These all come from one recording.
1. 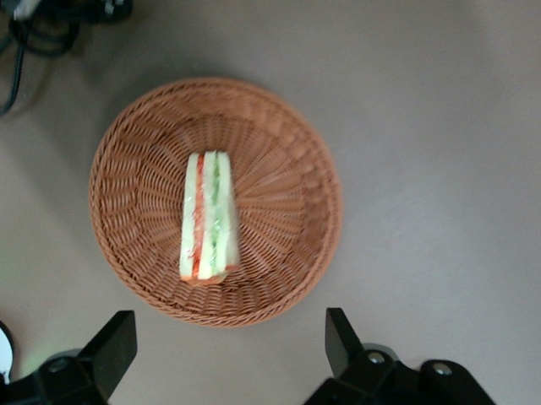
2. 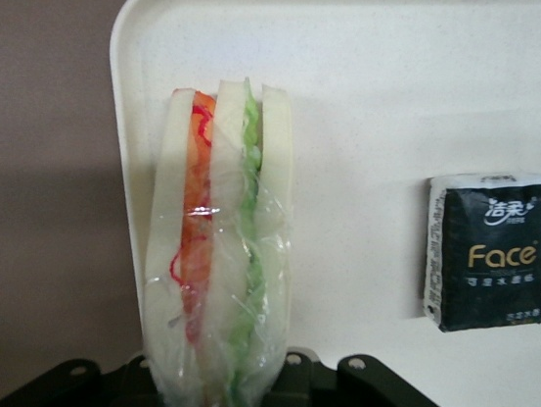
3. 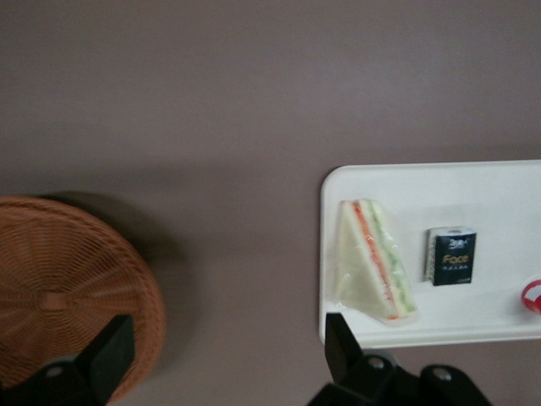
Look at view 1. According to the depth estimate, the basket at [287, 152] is 39.8 cm from the camera.
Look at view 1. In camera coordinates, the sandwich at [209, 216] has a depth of 35.7 cm.
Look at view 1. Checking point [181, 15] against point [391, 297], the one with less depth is point [181, 15].
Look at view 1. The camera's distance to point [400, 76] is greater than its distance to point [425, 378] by 28.4 cm.
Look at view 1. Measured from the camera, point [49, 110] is 41.9 cm away.
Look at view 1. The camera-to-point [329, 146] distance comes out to 40.7 cm.
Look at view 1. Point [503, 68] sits 37.3 cm from the camera.
